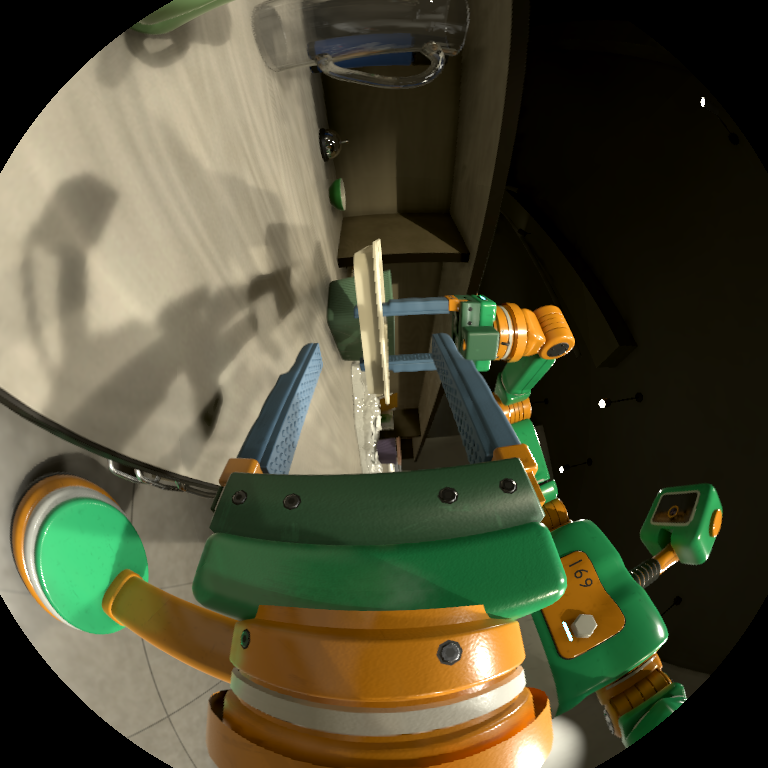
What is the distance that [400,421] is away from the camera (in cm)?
206.3

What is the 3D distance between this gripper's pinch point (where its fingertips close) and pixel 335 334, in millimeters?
353

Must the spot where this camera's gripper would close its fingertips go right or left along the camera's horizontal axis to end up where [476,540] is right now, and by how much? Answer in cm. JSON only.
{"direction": "right", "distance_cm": 2.4}

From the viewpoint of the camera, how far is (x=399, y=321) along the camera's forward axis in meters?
1.169

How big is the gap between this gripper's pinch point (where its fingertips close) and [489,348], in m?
0.140

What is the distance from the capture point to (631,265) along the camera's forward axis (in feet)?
5.429

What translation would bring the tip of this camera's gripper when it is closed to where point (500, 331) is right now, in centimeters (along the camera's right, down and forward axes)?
(12.6, -3.3, 8.6)

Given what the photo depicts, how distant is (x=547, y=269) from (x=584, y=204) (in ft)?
3.560

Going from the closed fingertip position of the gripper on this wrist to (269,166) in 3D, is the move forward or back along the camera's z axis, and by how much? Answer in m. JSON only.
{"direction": "forward", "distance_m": 0.021}

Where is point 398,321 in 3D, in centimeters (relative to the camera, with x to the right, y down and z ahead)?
(6.5, -28.2, 116.9)

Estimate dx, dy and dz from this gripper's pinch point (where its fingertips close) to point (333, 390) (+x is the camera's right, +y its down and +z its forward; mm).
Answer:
(-92, 35, 334)

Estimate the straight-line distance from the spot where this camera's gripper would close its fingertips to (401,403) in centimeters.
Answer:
185.7

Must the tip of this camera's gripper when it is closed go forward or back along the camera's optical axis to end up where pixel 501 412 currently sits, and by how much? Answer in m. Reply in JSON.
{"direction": "back", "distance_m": 0.073}

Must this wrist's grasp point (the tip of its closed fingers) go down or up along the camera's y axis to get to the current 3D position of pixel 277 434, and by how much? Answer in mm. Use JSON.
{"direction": "down", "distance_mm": 41}

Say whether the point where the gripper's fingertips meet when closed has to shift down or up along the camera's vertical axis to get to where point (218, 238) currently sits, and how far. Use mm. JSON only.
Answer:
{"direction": "up", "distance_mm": 75}

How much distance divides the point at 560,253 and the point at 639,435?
90.61 inches

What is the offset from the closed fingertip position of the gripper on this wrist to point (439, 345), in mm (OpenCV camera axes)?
(36, 0, -21)

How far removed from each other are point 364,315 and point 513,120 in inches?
18.81

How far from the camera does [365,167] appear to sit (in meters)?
0.553

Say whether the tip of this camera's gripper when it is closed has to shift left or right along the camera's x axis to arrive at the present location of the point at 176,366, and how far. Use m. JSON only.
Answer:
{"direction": "left", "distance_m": 0.100}
